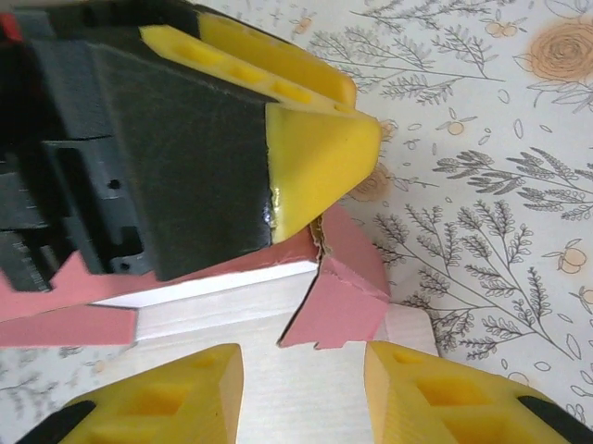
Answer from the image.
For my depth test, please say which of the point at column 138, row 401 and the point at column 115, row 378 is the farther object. The point at column 115, row 378.
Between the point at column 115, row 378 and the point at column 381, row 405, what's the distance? 26.6 centimeters.
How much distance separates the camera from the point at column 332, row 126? 8.3 centimeters.
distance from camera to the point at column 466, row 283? 19.9 centimeters.
